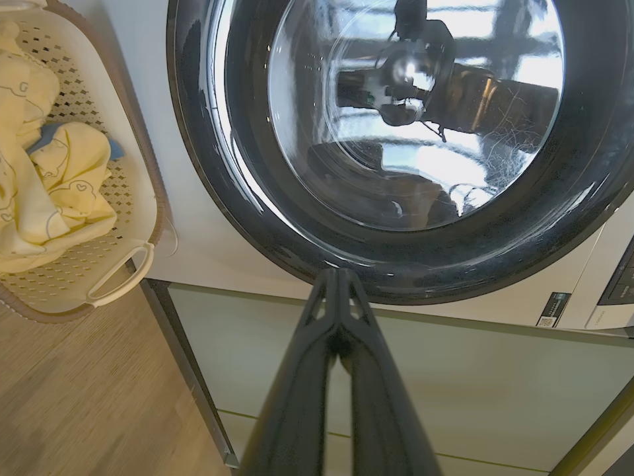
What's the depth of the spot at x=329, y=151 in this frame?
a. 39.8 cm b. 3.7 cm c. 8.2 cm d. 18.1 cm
a
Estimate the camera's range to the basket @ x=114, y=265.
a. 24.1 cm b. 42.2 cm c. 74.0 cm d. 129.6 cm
b
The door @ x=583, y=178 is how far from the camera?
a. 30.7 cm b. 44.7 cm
a
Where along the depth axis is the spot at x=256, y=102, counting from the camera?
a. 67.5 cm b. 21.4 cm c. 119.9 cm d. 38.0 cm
d
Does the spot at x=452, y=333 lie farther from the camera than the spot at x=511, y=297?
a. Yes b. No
a
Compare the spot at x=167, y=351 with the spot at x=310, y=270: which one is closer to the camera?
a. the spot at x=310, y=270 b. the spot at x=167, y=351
a
